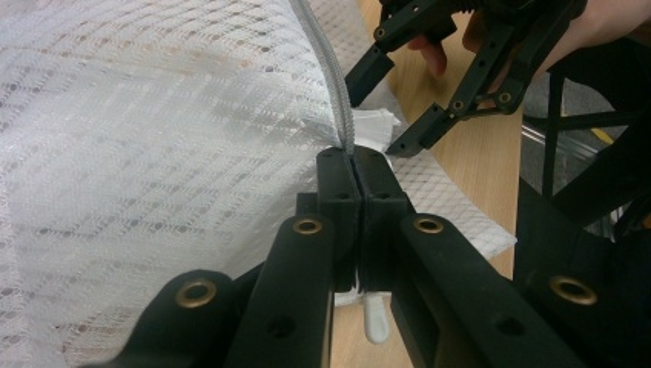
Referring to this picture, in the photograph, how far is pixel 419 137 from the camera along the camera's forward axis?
0.196 m

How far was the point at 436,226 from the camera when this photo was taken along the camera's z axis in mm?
77

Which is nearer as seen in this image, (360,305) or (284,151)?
(284,151)

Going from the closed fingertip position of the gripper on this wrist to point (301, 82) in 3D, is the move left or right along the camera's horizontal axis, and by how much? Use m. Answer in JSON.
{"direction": "left", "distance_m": 0.019}

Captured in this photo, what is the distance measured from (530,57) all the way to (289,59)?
0.122 metres

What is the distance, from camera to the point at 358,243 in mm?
86

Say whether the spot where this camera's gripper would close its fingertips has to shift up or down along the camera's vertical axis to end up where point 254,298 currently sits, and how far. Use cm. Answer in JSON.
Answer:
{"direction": "down", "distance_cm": 1.7}

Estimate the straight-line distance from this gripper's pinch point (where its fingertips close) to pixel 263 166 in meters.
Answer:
0.045

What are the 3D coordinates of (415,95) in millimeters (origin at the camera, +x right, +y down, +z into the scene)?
(70, -69, 260)

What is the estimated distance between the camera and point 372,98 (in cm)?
24.6

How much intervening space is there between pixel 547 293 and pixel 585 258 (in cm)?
29.8

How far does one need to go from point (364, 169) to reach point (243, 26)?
0.078m

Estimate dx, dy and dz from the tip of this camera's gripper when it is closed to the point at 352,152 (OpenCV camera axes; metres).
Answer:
(0.000, -0.014, 0.015)

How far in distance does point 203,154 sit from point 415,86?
0.188 m

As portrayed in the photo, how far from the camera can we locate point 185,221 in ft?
0.461

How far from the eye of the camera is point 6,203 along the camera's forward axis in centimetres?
12.8

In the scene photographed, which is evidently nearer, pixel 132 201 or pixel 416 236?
pixel 416 236

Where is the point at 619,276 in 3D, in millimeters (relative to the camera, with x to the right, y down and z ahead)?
(244, 77, 274)

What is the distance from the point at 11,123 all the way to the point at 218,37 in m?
0.087

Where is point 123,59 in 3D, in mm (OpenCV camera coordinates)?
(-80, -50, 132)

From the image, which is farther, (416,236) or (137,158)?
(137,158)

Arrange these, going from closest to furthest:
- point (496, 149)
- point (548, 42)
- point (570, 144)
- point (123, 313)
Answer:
point (123, 313) → point (548, 42) → point (496, 149) → point (570, 144)

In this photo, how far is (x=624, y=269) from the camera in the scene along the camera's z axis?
10.92 inches

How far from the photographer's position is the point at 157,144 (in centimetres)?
13.6

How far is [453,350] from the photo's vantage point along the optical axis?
0.053 m

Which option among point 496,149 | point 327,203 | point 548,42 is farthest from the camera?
point 496,149

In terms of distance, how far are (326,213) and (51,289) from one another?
0.401ft
